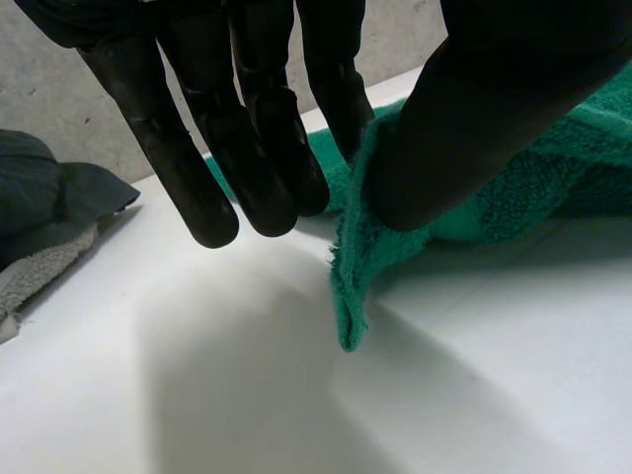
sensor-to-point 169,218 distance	34.2 cm
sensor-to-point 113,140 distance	54.7 cm
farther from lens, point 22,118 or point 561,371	point 22,118
